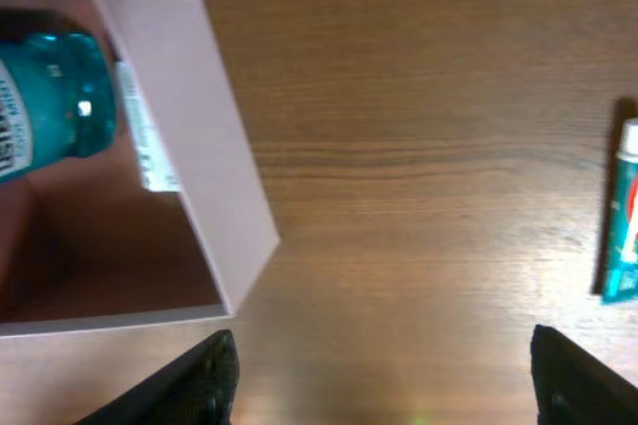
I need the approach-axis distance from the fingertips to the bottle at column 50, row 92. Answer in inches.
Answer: 6
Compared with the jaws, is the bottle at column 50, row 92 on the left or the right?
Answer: left
